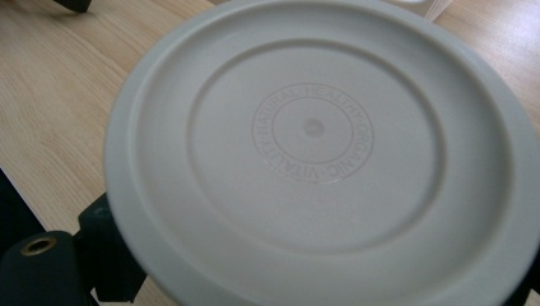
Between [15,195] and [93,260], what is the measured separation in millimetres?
146

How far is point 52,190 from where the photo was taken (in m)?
0.147

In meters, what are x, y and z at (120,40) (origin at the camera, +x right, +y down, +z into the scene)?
(-0.114, -0.086, 0.210)

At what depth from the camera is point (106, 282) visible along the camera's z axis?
0.062 meters

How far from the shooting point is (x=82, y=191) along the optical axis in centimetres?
14.7

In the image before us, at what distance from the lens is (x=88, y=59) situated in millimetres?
199

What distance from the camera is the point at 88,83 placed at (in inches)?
7.35

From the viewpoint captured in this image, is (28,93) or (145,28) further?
(145,28)

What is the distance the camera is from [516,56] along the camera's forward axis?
0.682ft

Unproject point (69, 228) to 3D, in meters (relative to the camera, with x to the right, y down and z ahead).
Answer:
(-0.099, 0.038, 0.136)

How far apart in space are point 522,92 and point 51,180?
0.301 metres

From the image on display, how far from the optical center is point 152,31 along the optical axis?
0.216 m

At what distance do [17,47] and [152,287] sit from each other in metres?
0.211

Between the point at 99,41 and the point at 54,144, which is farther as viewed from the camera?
the point at 99,41

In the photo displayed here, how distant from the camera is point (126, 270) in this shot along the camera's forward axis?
64mm

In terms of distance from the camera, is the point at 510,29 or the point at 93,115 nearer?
the point at 93,115

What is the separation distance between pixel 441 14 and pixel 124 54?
0.259 meters

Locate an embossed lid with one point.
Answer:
[312,128]
